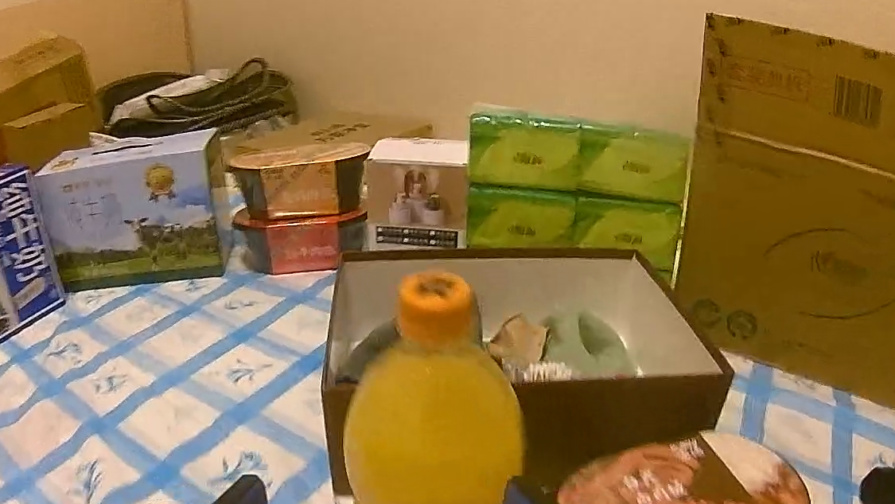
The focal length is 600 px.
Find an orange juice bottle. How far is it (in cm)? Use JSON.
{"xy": [433, 433], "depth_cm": 25.2}
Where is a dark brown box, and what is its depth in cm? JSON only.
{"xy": [575, 422], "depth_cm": 44.5}
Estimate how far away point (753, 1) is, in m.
0.799
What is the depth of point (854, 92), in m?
0.418
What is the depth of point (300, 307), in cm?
77.5
